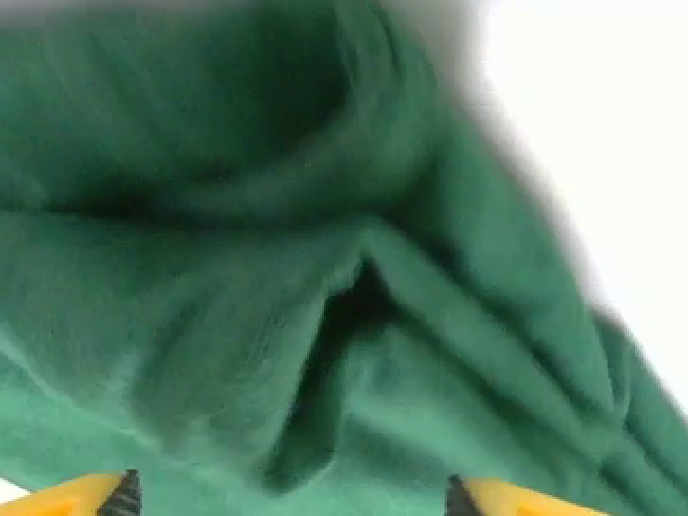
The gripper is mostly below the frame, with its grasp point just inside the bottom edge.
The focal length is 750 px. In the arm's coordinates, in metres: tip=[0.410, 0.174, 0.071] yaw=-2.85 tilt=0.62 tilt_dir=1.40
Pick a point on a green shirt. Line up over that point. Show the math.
Green shirt: pixel (194, 281)
Spot straight below the gripper: (356, 310)
Gap right in the picture: about -0.023 m
Gap up in the picture: about 0.002 m
Picture right, in the arm's axes = (cos(yaw), sin(yaw)) = (cos(-2.85), sin(-2.85)) = (-0.958, -0.287)
Picture up, in the arm's axes = (-sin(yaw), cos(yaw)) = (0.287, -0.958)
Move = gap right * picture right + gap up * picture up = -0.023 * (-0.958, -0.287) + 0.002 * (0.287, -0.958) = (0.023, 0.005) m
New position = tip + move = (0.410, 0.174) + (0.023, 0.005) = (0.433, 0.179) m
Distance to move = sqrt(0.023^2 + 0.005^2) = 0.024 m
Lined up before moving (within 0.02 m)? 0.024 >= 0.02, so no
